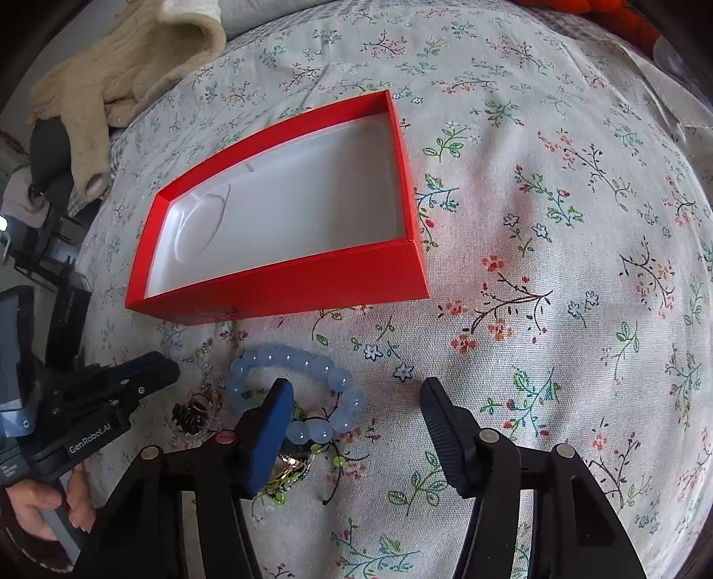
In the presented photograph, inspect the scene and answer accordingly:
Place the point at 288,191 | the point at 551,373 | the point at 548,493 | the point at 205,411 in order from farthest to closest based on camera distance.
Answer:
the point at 205,411
the point at 288,191
the point at 551,373
the point at 548,493

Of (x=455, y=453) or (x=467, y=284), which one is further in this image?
(x=467, y=284)

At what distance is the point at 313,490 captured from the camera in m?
0.121

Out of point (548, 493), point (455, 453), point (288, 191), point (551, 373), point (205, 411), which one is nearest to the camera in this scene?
point (548, 493)

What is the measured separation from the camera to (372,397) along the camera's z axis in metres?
0.128

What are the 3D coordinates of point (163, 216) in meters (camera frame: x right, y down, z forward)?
(-0.145, -0.073, 0.158)

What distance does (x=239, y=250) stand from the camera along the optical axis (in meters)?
0.130

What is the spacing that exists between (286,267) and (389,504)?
116 millimetres

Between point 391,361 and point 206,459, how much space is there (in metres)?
0.092

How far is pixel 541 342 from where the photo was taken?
0.111 m

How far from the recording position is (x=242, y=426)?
8.2cm

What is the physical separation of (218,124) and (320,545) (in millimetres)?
439

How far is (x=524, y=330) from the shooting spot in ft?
0.375

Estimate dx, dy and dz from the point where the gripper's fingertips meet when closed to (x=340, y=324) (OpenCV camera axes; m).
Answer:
(-0.010, -0.031, 0.009)

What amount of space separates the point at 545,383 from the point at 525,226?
8.3 centimetres

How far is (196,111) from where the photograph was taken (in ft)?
1.005

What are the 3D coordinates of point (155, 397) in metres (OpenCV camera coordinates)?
(-0.168, 0.069, 0.175)

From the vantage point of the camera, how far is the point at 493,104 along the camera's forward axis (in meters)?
0.146

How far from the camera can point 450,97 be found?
158mm

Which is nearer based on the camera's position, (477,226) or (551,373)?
(551,373)

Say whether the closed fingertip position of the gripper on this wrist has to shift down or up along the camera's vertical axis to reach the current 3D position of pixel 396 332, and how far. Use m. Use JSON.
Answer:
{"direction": "up", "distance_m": 0.027}

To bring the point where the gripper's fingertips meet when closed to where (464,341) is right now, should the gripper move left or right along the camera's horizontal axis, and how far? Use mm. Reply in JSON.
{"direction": "right", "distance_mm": 49}

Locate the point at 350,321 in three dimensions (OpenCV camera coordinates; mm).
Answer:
(-4, 4, 138)

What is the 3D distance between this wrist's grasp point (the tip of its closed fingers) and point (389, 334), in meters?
0.030

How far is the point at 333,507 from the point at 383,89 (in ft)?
0.983

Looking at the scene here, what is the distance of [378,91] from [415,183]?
0.119 m
